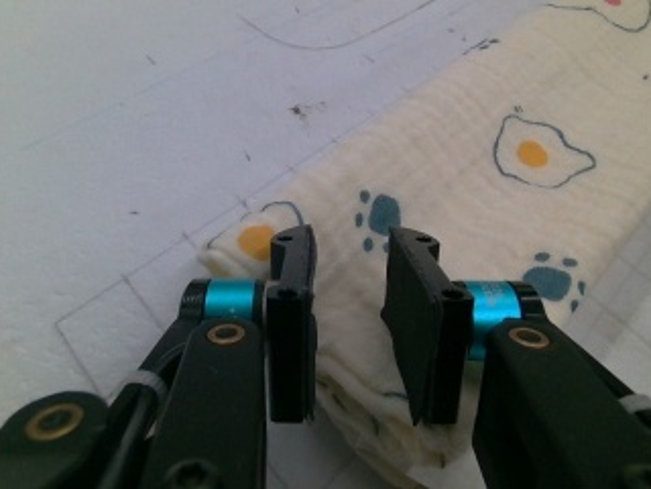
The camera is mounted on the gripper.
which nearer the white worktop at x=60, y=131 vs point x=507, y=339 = point x=507, y=339
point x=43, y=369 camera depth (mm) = 102
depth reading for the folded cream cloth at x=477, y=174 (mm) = 116
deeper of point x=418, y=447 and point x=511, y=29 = point x=511, y=29
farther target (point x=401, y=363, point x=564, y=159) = point x=564, y=159
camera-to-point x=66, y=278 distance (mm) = 114
